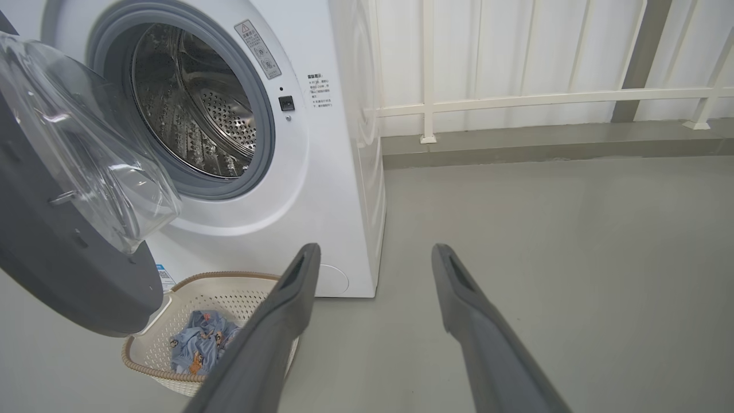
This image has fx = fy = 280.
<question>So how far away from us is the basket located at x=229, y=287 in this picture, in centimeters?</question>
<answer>about 61.2 cm</answer>
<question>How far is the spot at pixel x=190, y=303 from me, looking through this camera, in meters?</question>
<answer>about 0.598 m</answer>
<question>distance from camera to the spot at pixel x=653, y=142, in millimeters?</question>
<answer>about 1010 mm</answer>
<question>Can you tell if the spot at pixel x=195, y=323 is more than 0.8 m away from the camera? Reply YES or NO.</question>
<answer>NO</answer>
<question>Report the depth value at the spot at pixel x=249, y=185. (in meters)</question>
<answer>about 0.521 m</answer>
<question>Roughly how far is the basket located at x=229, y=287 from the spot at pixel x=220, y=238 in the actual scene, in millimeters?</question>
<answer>about 111 mm</answer>
